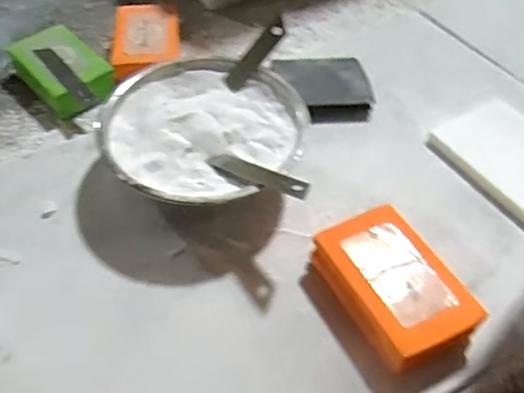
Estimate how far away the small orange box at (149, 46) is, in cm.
54.1
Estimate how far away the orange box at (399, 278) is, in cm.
35.3
